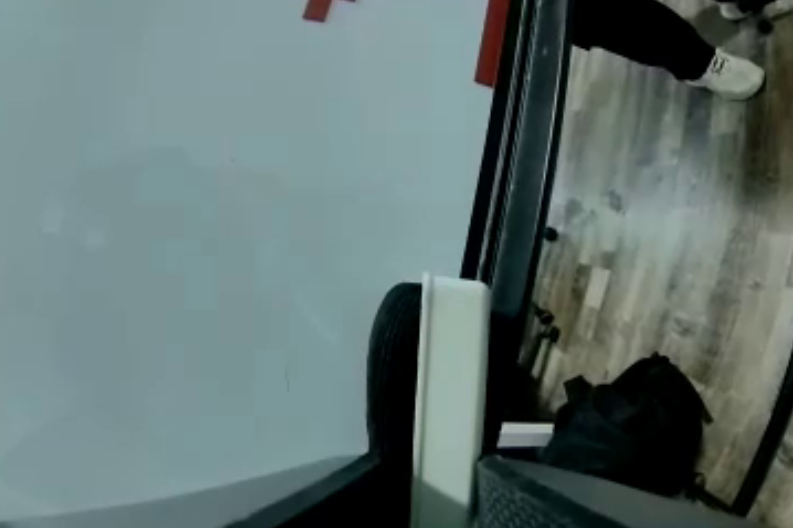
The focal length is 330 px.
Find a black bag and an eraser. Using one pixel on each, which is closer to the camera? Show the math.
Black bag: at (630, 420), depth ≈ 59.3 cm
Eraser: at (438, 429), depth ≈ 9.6 cm
Comparison: 9.6 < 59.3
Answer: eraser
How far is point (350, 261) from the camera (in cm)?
13.0
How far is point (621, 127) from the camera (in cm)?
100.7
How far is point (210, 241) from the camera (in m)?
0.117
